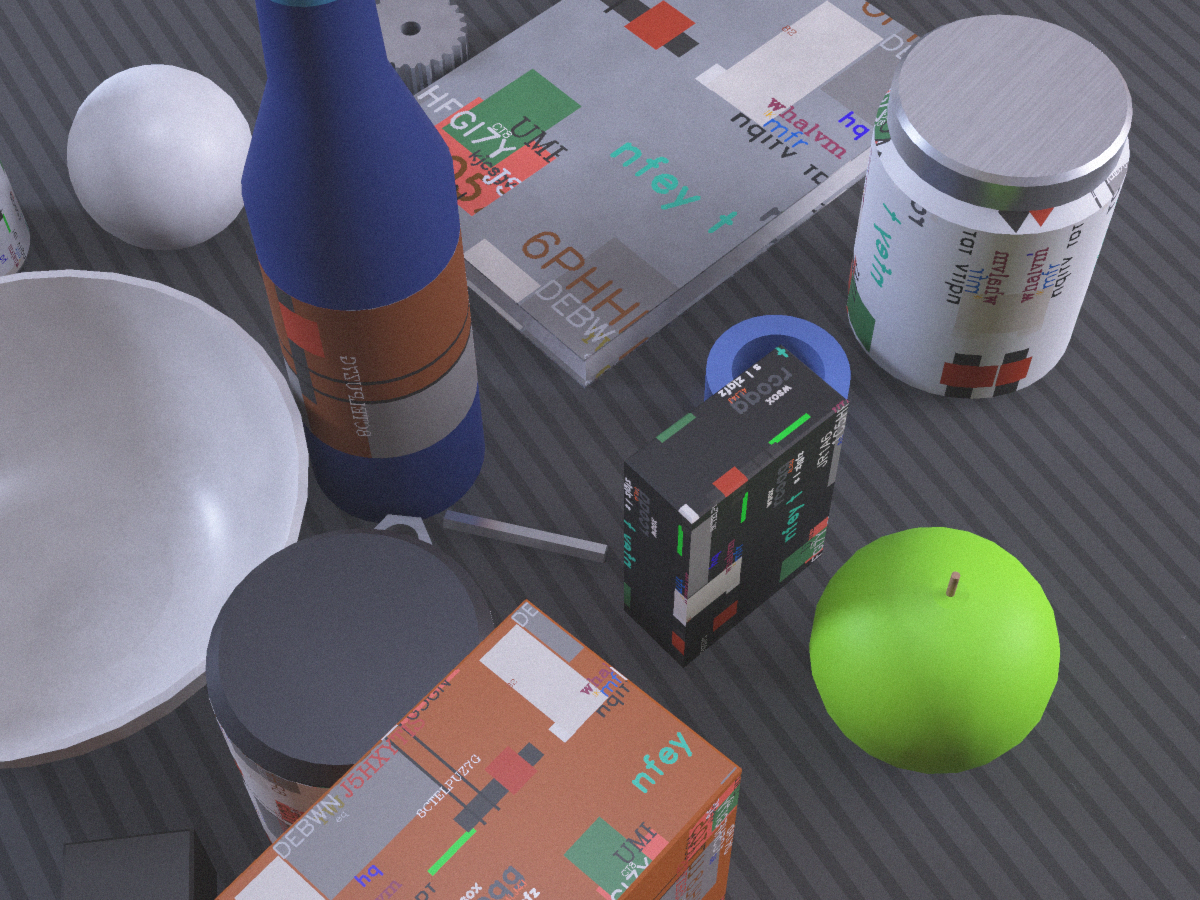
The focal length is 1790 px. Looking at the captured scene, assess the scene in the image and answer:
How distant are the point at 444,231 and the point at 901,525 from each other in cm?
19.4

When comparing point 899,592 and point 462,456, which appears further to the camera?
point 462,456

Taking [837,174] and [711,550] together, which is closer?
[711,550]

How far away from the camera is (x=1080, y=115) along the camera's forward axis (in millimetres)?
551

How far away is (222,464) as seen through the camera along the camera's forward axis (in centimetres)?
59.5

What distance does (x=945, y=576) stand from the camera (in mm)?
511

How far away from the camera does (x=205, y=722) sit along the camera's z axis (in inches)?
22.14

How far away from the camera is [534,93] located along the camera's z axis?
2.271ft

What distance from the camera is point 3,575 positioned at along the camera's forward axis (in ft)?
1.931

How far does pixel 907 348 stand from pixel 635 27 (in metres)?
0.190

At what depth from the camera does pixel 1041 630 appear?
513mm

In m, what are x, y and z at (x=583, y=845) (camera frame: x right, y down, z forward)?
(-0.003, 0.080, 0.362)

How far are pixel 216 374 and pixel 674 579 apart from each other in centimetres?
17.2

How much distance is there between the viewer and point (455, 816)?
1.201ft

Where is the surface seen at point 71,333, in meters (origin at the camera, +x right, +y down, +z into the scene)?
(-0.177, -0.039, 0.601)

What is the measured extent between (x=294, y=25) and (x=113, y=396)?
0.210m

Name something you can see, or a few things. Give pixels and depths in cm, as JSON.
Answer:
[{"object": "jar", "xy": [986, 203], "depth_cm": 54.6}, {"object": "box", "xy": [730, 503], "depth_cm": 50.8}]

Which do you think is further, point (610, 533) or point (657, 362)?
point (657, 362)
